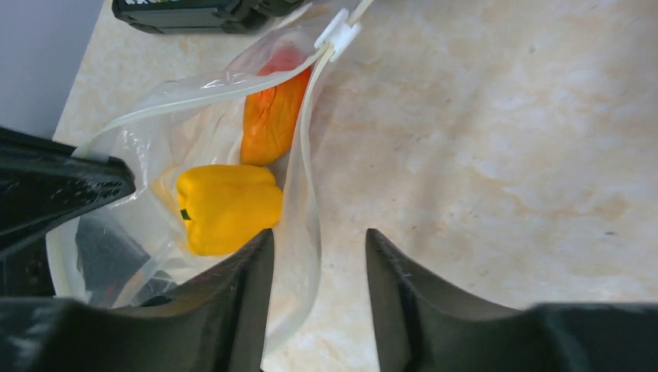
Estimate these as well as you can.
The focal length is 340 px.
Input: What is the depth value of the spot at (29,138)? In mm, please. Answer in a sentence.
Output: The range from the camera to the spot at (29,138) is 120 mm.
Input: Check whether the distance from the camera to the spot at (103,178) is below 210 mm.
Output: Yes.
Input: Depth to the spot at (603,187), please. In mm, please. Answer in a sentence.
Output: The photo places the spot at (603,187) at a depth of 223 mm.
Input: Estimate how far from the lens the spot at (472,60) is. In mm, please. Answer in a sentence.
Output: Along the camera's viewing axis, the spot at (472,60) is 266 mm out.
Input: How much distance lies between the spot at (103,178) and the spot at (351,138), point to point? In mm, please. Answer in a sentence.
Output: The Euclidean distance from the spot at (103,178) to the spot at (351,138) measures 212 mm.
Input: If I'm looking through this camera, how far away is the spot at (323,153)? In mm, please. Answer in a sentence.
Output: The spot at (323,153) appears at a camera distance of 319 mm.
Input: I'd like to know the distance between the spot at (323,153) and the spot at (472,60). In mm, please. Answer in a sentence.
Output: The 3D distance between the spot at (323,153) and the spot at (472,60) comes to 148 mm.
Input: how far is it the spot at (29,138) to the spot at (495,34)
In mm, please. Answer in a sentence.
Output: Between the spot at (29,138) and the spot at (495,34), the distance is 295 mm.
